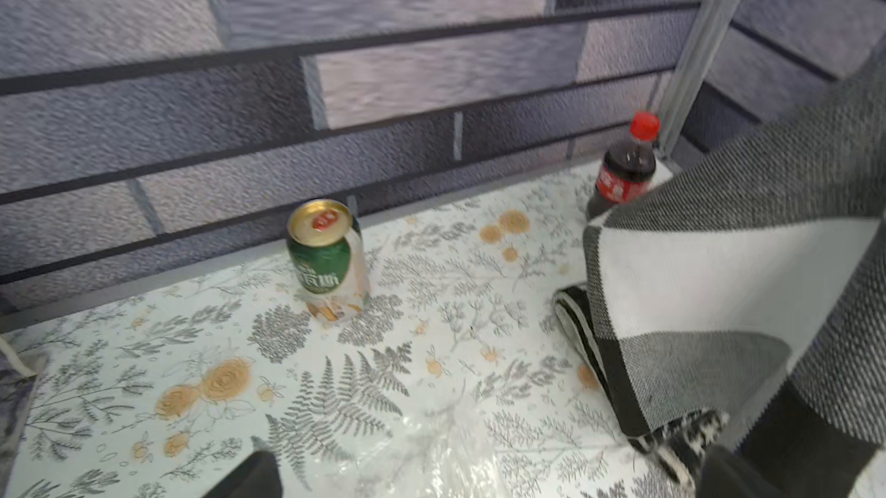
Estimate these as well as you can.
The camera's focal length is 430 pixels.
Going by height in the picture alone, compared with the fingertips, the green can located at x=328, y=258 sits higher.
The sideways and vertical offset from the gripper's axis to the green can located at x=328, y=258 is 13.5 cm left and 10.8 cm down.
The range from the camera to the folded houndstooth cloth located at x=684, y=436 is 38.4 cm.
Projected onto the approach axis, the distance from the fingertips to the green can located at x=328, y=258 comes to 26.4 cm.
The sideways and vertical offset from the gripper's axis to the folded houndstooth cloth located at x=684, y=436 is 18.0 cm right and 24.3 cm down.
